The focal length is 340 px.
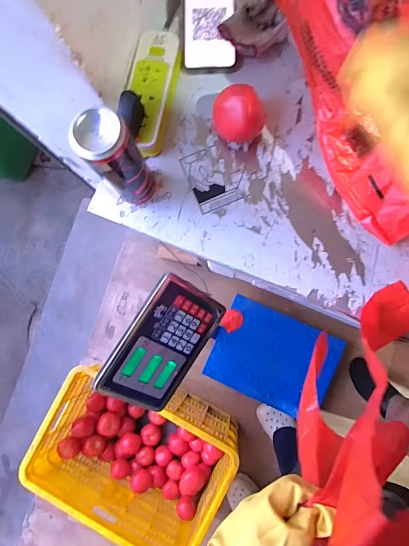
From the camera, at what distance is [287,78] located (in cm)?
46.9

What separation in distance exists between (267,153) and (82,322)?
1183mm

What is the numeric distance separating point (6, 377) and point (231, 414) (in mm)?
1173

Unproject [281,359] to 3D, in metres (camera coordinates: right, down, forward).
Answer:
(0.241, 0.270, 1.052)

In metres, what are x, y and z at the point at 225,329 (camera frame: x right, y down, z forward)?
(0.066, 0.177, 1.063)

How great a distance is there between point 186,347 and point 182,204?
0.897 feet

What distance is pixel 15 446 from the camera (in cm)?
149.9

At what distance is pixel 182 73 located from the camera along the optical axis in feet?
1.57

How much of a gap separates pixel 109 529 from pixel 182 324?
0.71 m

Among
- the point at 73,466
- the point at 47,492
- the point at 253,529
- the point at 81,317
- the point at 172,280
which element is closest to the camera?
the point at 253,529

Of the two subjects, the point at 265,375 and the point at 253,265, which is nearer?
the point at 253,265

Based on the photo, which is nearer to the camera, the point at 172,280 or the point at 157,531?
the point at 172,280

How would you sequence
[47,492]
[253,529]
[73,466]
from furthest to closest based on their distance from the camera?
[73,466]
[47,492]
[253,529]

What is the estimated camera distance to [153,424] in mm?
1117

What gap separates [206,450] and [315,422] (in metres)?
0.80

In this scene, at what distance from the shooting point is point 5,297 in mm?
1708

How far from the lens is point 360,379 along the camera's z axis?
3.466 ft

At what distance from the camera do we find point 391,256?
0.43 metres

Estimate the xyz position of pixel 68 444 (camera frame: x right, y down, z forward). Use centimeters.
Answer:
(-42.0, 53.3, 106.8)

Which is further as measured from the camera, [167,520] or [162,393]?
[167,520]

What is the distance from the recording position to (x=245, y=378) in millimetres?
1050

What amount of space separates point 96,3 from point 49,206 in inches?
55.20

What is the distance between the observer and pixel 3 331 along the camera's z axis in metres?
1.69
